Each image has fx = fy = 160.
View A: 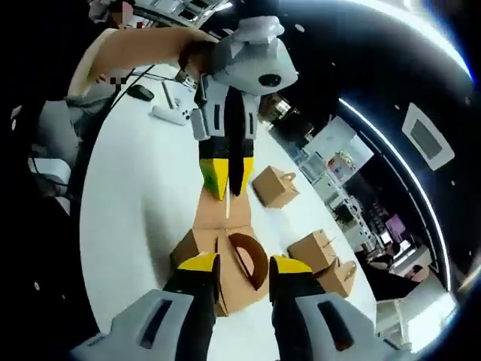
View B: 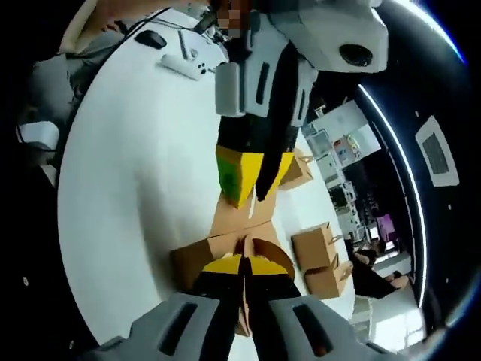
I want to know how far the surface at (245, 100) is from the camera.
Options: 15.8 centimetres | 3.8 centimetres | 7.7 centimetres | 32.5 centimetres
7.7 centimetres
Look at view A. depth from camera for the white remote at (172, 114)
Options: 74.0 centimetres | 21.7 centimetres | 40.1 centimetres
40.1 centimetres
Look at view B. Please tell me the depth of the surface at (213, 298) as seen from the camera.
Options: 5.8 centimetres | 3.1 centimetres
5.8 centimetres
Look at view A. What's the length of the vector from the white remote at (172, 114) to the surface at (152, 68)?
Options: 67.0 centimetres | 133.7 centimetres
67.0 centimetres
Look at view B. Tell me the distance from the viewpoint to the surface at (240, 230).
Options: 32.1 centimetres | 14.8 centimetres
14.8 centimetres
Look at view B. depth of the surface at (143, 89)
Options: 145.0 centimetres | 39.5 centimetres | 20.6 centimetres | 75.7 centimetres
20.6 centimetres
